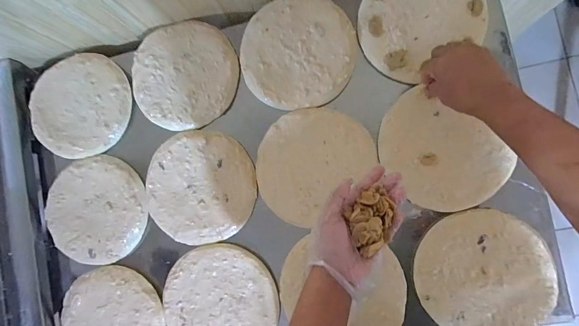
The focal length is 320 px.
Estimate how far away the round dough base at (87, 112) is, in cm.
61.1
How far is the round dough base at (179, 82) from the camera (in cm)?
57.7
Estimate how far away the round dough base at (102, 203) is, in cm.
59.3
